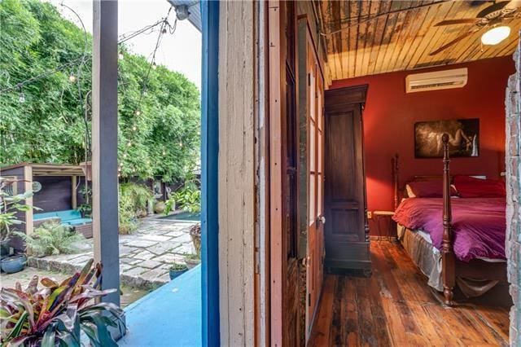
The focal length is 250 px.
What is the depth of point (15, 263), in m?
0.748
